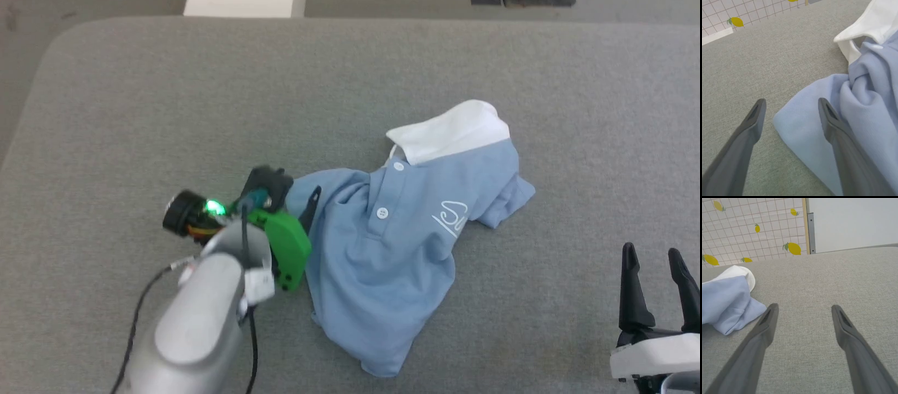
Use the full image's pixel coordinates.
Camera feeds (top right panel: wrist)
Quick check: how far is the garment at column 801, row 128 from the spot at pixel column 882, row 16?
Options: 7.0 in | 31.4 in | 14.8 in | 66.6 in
7.0 in
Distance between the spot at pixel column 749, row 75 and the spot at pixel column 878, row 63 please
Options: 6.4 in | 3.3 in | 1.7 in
6.4 in
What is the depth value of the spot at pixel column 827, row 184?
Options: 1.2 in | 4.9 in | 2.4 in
4.9 in
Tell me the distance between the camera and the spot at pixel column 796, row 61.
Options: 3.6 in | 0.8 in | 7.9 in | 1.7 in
7.9 in
